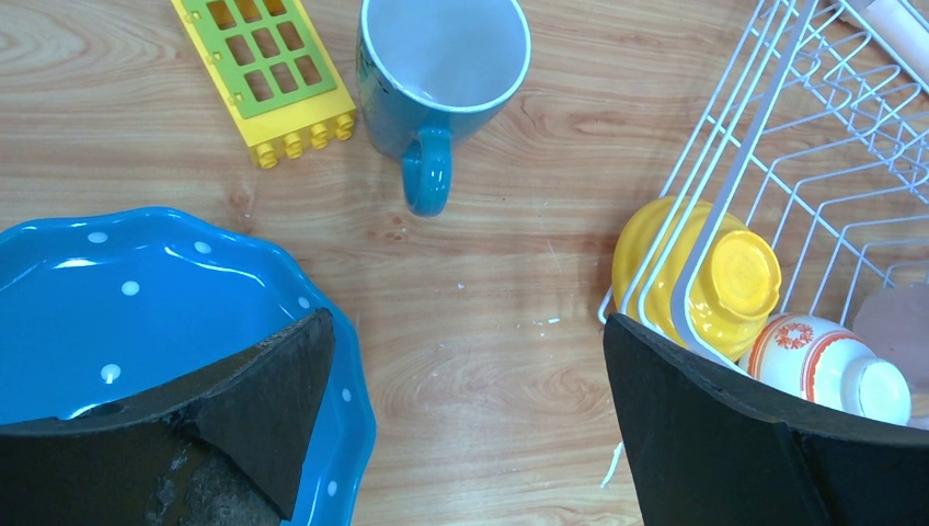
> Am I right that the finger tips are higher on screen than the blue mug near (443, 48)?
No.
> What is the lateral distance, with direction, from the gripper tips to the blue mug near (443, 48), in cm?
It's 1.7 cm left.
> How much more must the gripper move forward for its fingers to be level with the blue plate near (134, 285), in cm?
It's 4.6 cm.
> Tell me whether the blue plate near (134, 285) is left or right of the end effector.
The answer is left.
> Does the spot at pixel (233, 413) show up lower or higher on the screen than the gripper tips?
In the image, the spot at pixel (233, 413) appears lower than the gripper tips.
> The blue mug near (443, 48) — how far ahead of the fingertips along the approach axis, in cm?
19.4 cm along the approach axis.
